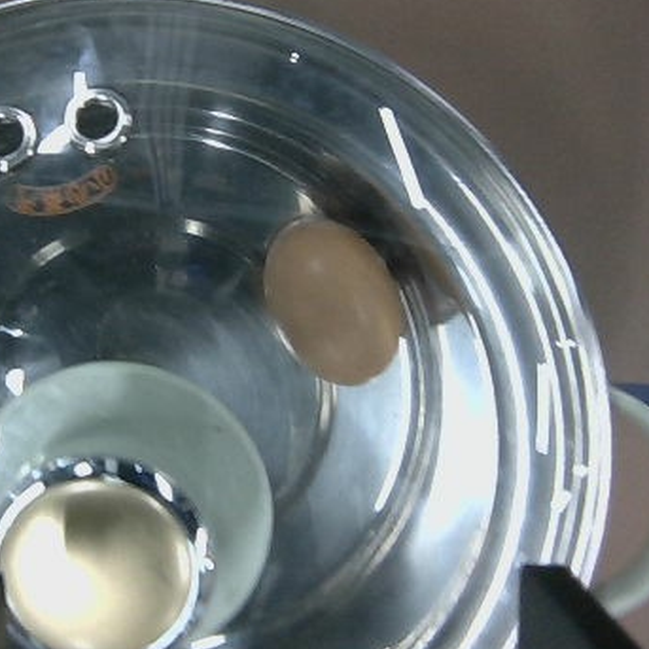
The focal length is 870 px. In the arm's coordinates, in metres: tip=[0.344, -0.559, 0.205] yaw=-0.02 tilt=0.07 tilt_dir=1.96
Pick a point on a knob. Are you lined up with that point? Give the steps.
Knob: at (91, 570)
Going straight down, the gripper lands at: (250, 531)
Gap right in the picture: about -0.032 m
Gap up in the picture: about 0.001 m
Picture right, in the arm's axes = (cos(yaw), sin(yaw)) = (cos(-0.02), sin(-0.02)) = (1.000, -0.020)
Picture up, in the arm's axes = (-sin(yaw), cos(yaw)) = (0.020, 1.000)
Move = gap right * picture right + gap up * picture up = -0.032 * (1.000, -0.020) + 0.001 * (0.020, 1.000) = (-0.032, 0.002) m
Target = tip + move = (0.344, -0.559) + (-0.032, 0.002) = (0.312, -0.557) m
Distance to move = sqrt((-0.032)^2 + 0.002^2) = 0.032 m
Lined up (within 0.02 m)? 0.032 >= 0.02, so no
